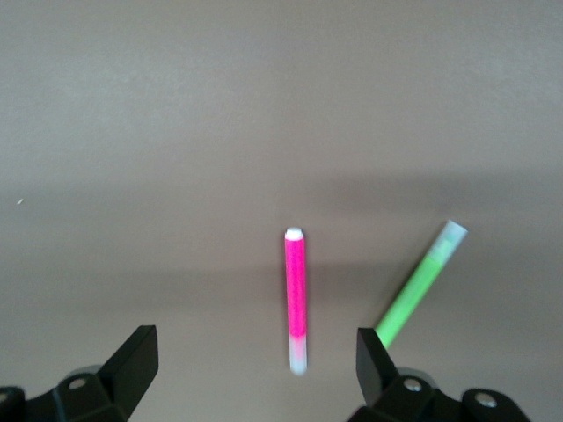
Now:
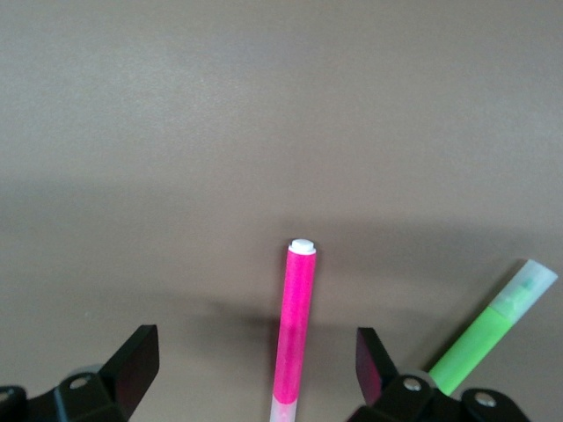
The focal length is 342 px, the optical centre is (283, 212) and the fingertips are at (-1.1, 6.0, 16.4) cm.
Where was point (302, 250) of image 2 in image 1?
[294, 236]
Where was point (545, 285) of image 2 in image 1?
[461, 237]
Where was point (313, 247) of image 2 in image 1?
[301, 233]
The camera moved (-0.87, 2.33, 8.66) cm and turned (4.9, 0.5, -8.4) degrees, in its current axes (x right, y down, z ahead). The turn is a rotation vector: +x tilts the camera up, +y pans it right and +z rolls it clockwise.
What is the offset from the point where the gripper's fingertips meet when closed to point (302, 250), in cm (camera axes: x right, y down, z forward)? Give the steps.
Match in image 1: (294, 236)
Lens distortion: small
Corrected for the turn = (294, 236) rotated by (-4.9, -0.5, 8.4) degrees = (285, 267)
Parallax in x = 285 − 302 = -17 px
Pixels from centre = 285 − 283 = 2 px
Depth = (focal length × move right − pixels from centre × move ahead) ÷ parallax = (342 × (-0.87) − 2 × 8.66) ÷ (-17) = (-297.54 − 17.32) ÷ (-17) = -314.86 ÷ (-17) = 18.5 cm
Right of the camera = (x − centre x) × depth ÷ focal length = (302 − 283) × 18.5 ÷ 342 = 1.0 cm
Down from the camera = (y − centre y) × depth ÷ focal length = (250 − 212) × 18.5 ÷ 342 = 2.1 cm
From the fingertips = (right, down, depth) − fingertips = (1.0, 2.1, 18.5) − (-1.1, 6.0, 16.4) = (2.1, -3.9, 2.1) cm
Between the fingers? no
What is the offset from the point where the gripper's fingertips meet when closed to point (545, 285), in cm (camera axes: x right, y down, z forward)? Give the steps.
Match in image 1: (461, 237)
Lens distortion: small
Corrected for the turn = (461, 237) rotated by (-4.9, -0.5, 8.4) degrees = (452, 292)
Parallax in x = 452 − 545 = -93 px
Pixels from centre = 452 − 283 = 169 px
Depth = (focal length × move right − pixels from centre × move ahead) ÷ parallax = (342 × (-0.87) − 169 × 8.66) ÷ (-93) = (-297.54 − 1463.54) ÷ (-93) = -1761.08 ÷ (-93) = 18.9 cm
Right of the camera ≈ 14.7 cm
Down from the camera ≈ 4.1 cm
From the fingertips = (right, down, depth) − fingertips = (14.7, 4.1, 18.9) − (-1.1, 6.0, 16.4) = (15.8, -1.9, 2.5) cm
Between the fingers? no
